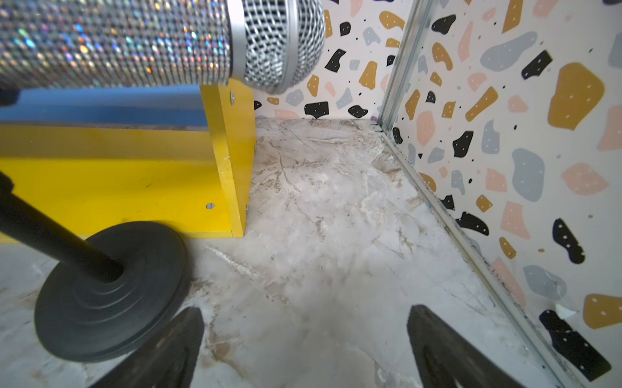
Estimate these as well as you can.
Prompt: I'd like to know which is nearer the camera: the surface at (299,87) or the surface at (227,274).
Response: The surface at (227,274), by the look of it.

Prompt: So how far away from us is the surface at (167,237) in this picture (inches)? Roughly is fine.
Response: 8 inches, roughly.

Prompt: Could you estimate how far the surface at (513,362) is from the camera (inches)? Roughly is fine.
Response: Its depth is about 7 inches.

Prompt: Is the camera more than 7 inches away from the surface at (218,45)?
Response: No.

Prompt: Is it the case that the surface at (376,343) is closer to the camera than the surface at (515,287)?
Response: Yes.

